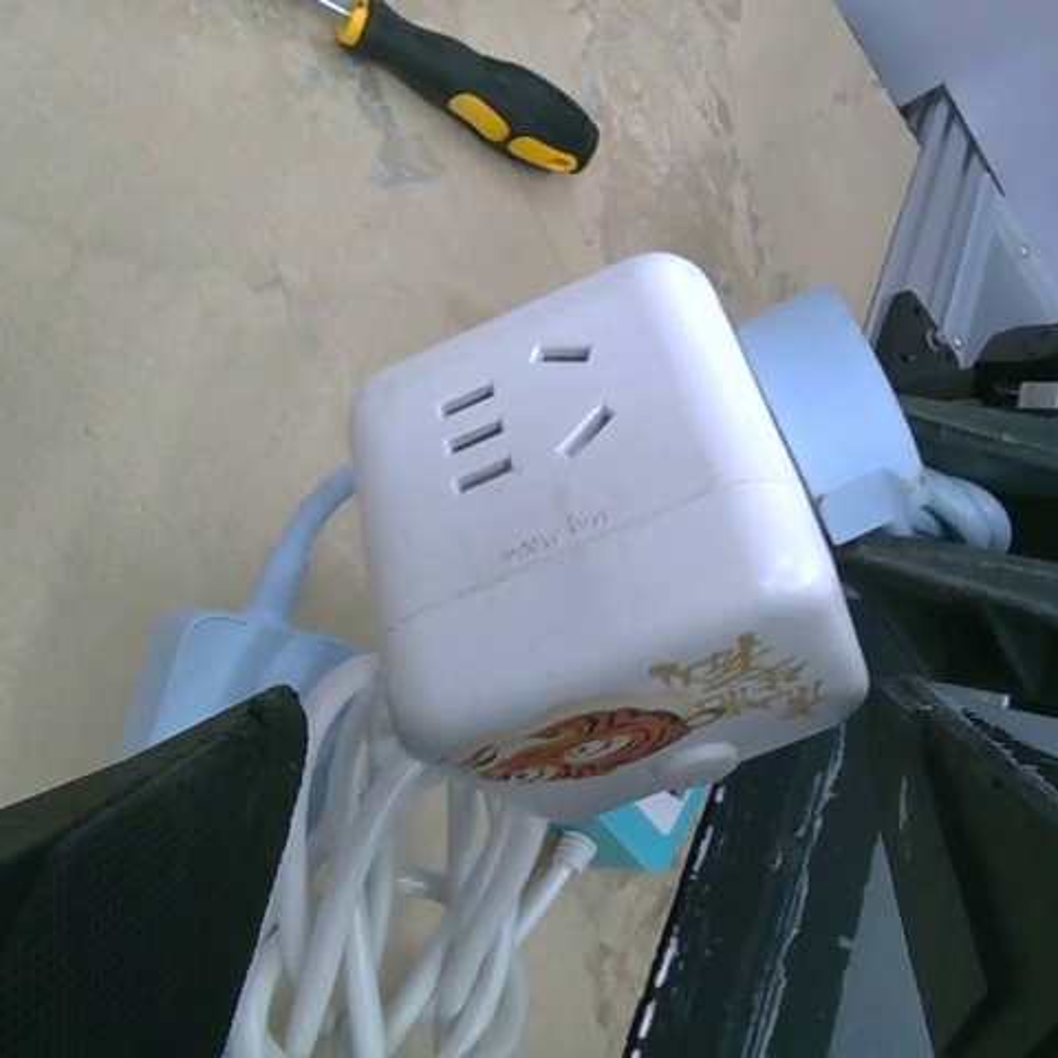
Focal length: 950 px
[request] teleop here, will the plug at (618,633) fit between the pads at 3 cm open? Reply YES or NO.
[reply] NO
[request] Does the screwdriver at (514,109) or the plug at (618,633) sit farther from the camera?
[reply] The screwdriver is further.
